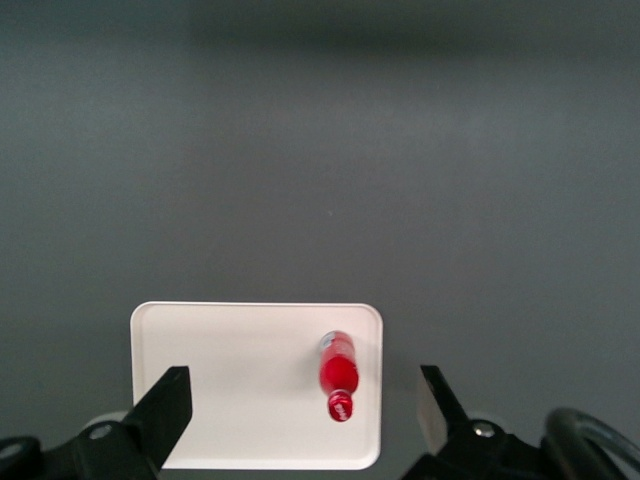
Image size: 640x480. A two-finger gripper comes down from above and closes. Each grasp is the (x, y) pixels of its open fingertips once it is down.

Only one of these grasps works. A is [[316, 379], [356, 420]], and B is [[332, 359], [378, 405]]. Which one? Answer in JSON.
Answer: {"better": "A", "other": "misses"}

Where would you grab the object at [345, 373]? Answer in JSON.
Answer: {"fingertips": [[310, 394], [370, 394]]}

